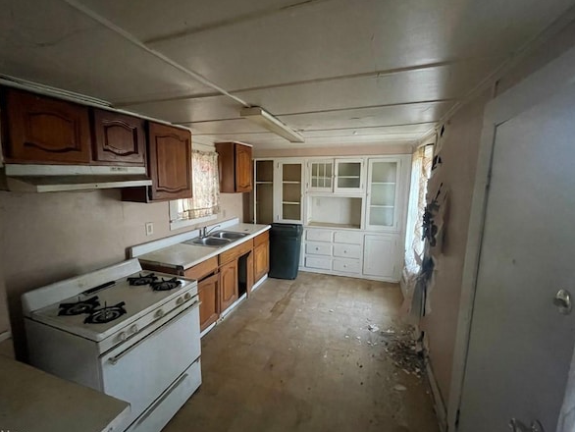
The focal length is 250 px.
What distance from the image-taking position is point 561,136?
0.77 metres

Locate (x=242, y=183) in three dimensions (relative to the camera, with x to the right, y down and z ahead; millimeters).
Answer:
(-679, -497, 3782)

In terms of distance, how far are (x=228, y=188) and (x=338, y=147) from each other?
1.81 metres

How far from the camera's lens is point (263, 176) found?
4.47 m

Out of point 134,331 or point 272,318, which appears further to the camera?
point 272,318

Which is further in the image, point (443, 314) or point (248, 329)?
point (248, 329)

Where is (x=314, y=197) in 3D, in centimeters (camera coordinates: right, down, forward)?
(47, -33, 452)

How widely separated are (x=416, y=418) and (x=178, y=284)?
192 centimetres

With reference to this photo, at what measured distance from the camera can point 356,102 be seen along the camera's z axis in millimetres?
1633

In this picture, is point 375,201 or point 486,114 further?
point 375,201

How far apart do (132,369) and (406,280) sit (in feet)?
9.88

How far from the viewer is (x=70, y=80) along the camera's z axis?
4.14 feet

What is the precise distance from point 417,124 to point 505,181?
1514mm

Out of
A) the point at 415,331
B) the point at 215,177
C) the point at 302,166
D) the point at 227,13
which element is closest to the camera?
the point at 227,13

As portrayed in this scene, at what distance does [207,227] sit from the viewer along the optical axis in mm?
3360

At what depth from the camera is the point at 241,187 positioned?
12.3ft

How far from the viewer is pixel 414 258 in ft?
9.60

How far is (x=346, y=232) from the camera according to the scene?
4.12 m

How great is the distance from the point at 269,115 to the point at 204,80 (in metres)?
0.71

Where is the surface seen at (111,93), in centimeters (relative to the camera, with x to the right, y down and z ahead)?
(-105, -73, 147)

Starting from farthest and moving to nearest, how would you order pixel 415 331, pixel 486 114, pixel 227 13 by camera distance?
pixel 415 331 → pixel 486 114 → pixel 227 13

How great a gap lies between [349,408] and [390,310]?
1596mm

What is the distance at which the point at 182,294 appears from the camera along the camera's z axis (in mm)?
1803
